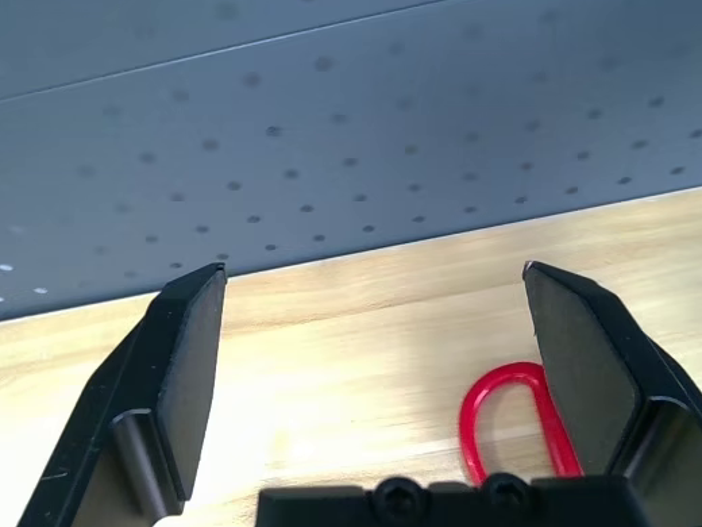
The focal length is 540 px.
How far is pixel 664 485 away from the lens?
84 millimetres

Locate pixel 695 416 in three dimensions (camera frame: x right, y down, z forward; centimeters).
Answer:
(5.1, 2.3, 7.7)

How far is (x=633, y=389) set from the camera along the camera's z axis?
0.273 feet

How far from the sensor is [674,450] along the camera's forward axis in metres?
0.082

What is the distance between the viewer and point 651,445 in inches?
3.34

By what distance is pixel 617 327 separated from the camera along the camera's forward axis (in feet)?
0.312

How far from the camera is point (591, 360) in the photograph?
0.322 ft

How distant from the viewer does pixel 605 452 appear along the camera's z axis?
92 mm

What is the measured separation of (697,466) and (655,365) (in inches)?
0.65

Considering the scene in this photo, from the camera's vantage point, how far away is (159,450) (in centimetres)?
8.4

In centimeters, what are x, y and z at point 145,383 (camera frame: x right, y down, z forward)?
(-3.3, 1.9, 8.5)

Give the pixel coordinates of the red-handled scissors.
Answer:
[513,415]

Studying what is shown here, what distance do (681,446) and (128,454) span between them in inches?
3.33

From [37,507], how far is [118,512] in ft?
0.045

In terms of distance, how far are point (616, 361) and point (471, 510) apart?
45mm
